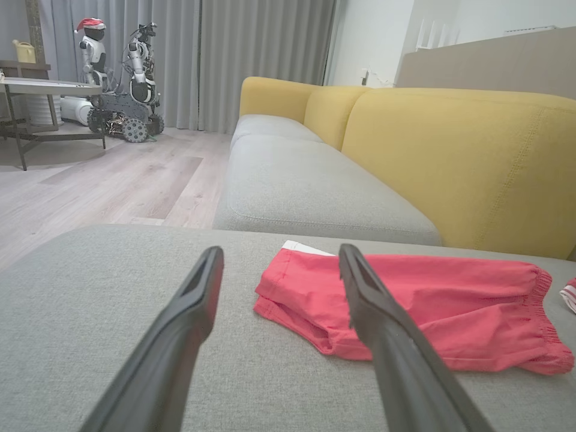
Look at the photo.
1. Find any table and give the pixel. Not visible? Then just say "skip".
x=21, y=90
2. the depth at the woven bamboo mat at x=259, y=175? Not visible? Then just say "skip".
skip
